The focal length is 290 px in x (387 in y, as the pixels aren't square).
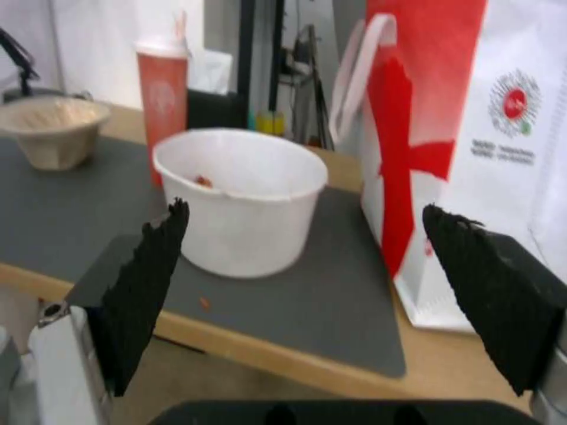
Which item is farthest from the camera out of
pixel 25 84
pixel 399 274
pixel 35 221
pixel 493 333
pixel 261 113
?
pixel 261 113

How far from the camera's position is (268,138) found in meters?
0.482

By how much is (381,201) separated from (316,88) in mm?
2414

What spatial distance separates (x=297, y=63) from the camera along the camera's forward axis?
2.282 meters

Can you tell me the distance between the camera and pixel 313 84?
262.8 cm

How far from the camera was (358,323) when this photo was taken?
31.8 centimetres

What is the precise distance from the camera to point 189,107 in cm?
76.3

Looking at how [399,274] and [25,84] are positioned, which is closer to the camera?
[399,274]

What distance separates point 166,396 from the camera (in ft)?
3.529

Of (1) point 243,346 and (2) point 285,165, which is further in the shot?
(2) point 285,165

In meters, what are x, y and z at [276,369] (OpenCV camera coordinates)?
(-0.008, 0.113, 0.271)

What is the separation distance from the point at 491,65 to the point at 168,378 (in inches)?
49.54

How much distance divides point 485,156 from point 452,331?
149 millimetres

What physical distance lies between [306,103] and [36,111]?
2.147 metres

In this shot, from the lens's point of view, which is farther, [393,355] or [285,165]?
[285,165]

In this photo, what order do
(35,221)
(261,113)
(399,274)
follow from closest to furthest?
1. (399,274)
2. (35,221)
3. (261,113)

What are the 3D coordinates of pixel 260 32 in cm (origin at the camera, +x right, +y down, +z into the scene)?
(-10.9, -61.1, 130.1)

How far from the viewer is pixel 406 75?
0.291 metres

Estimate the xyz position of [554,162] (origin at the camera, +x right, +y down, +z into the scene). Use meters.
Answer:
(0.243, -0.032, 0.255)

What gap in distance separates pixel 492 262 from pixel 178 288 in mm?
309

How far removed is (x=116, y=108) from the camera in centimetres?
93.6

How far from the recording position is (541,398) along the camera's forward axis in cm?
7.3

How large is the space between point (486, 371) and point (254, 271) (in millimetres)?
255
